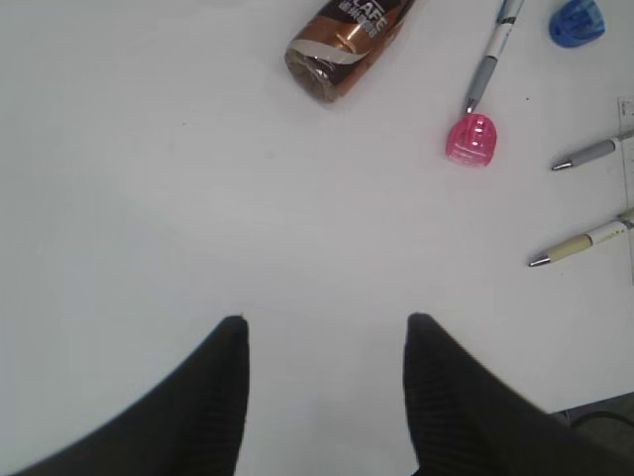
how much further forward from the gripper tips to the grey pen at (478, 89)
Give it in centimetres.
32.3
how much further does the gripper need to advance to be level with the bottle at (347, 37)
Give it in centimetres.
28.0
right shift needed to reach the bottle at (347, 37)?
Yep.
Which way to the grey pen at (478, 89) from the tool tip, left or right?
right
Check whether the ruler at (626, 101) lies right of the TCP.
Yep.
